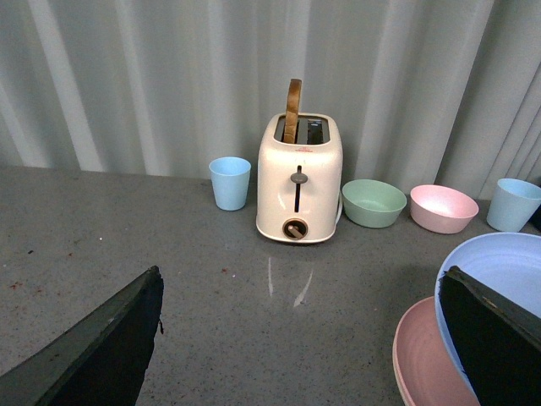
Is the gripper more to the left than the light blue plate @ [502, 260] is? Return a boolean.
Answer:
True
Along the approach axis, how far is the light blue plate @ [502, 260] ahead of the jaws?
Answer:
0.20 m.
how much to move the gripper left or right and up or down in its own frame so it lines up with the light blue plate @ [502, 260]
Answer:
Right by 0.24 m, then down by 0.16 m.
